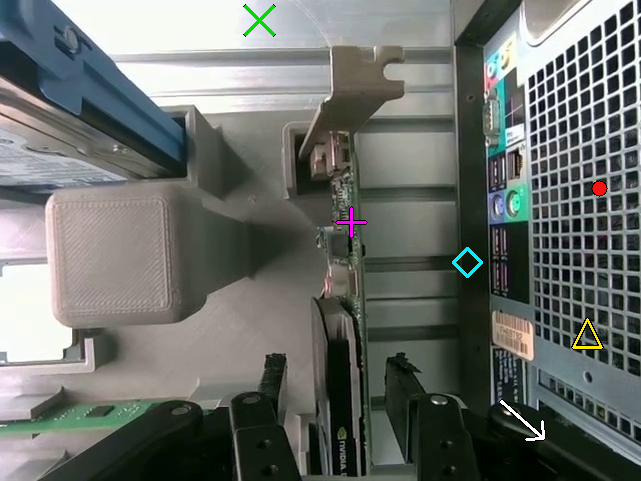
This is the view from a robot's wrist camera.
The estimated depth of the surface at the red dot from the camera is 13.0 centimetres.
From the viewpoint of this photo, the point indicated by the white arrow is 8.4 centimetres away.
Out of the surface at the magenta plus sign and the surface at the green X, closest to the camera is the surface at the magenta plus sign.
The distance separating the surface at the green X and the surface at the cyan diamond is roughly 17.8 centimetres.
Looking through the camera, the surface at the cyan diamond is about 21.0 centimetres away.
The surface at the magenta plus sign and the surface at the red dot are 8.4 centimetres apart.
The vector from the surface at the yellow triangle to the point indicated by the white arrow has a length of 7.0 centimetres.
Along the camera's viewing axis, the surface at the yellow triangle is 13.7 centimetres out.
